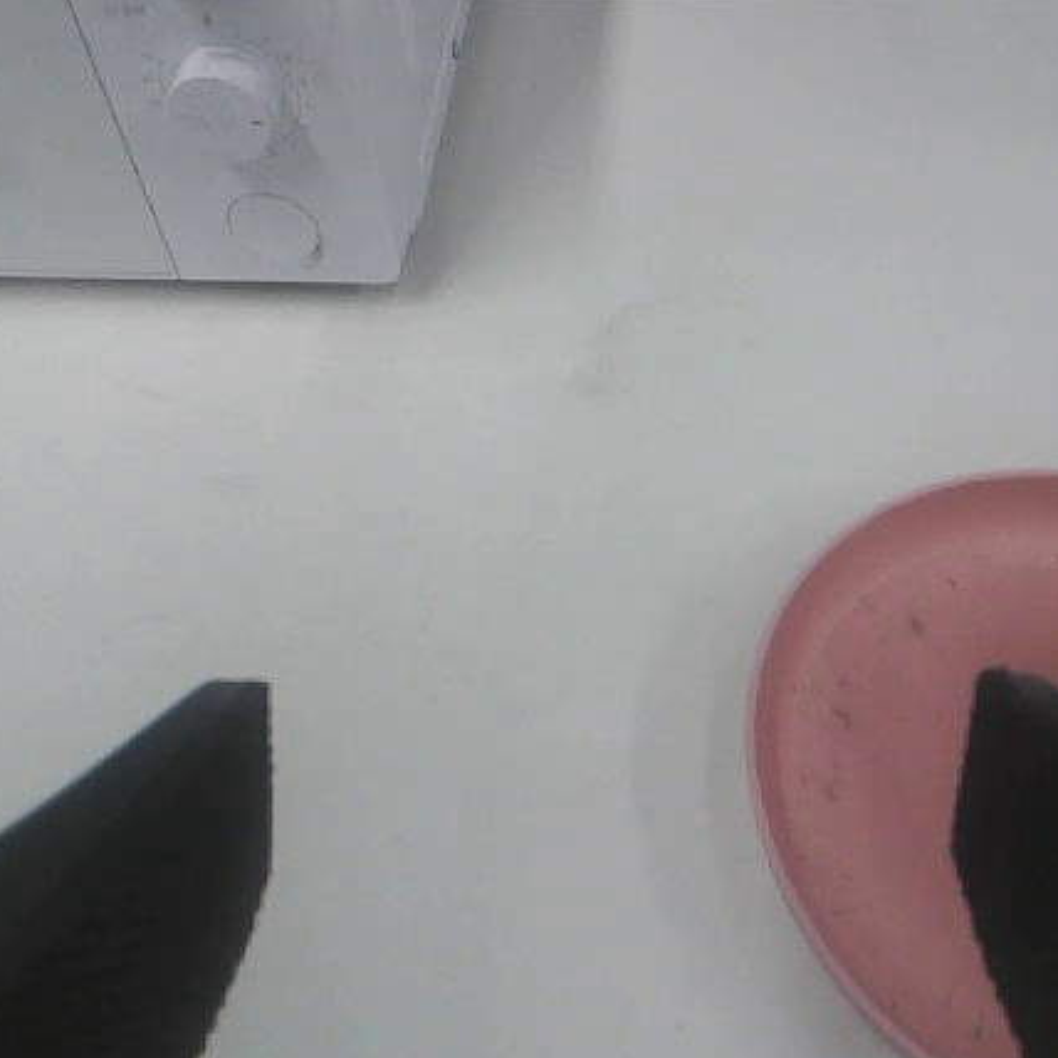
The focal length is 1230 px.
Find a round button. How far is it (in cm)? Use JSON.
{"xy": [278, 231], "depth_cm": 48.9}
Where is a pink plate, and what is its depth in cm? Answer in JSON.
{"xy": [997, 567], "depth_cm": 42.8}
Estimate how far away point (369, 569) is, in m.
0.442
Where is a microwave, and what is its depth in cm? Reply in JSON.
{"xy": [179, 90], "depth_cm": 42.0}
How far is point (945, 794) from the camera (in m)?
0.382
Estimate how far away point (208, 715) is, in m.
0.105
